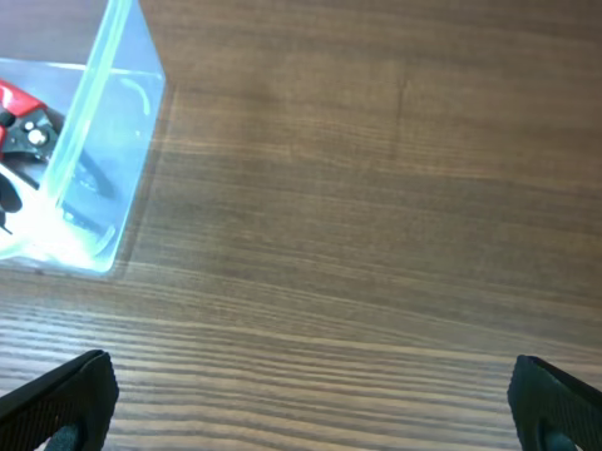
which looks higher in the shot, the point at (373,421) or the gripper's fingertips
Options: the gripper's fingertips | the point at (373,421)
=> the gripper's fingertips
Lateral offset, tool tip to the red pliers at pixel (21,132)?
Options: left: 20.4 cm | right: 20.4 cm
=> left: 20.4 cm
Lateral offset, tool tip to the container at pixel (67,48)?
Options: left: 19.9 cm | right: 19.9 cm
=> left: 19.9 cm
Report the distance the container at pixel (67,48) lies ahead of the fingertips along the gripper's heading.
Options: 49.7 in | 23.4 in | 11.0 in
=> 11.0 in
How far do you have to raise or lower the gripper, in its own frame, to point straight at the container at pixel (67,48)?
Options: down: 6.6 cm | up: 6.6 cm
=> up: 6.6 cm
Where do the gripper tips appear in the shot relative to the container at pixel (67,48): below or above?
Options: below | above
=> below
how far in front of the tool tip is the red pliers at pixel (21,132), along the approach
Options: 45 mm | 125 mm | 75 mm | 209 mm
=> 209 mm
